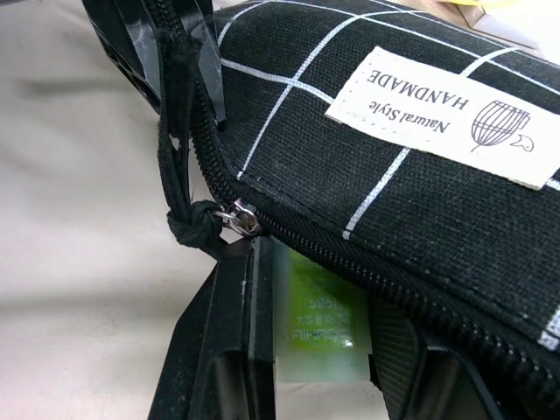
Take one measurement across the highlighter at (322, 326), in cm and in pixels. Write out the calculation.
Real span ≈ 2.5 cm
Edge pixels: (322, 268), (322, 381)
Apparent span = 381 - 268 = 113 px
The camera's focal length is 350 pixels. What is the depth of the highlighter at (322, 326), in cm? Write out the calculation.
Distance = focal length * real span / apparent span = 350 * 2.5 / 113 = 7.7 cm
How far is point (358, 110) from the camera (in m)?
0.085
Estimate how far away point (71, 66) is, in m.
0.182
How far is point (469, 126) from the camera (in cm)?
7.4
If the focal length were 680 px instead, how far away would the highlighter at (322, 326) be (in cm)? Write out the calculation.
Distance = focal length * real span / apparent span = 680 * 2.5 / 113 = 15.0 cm
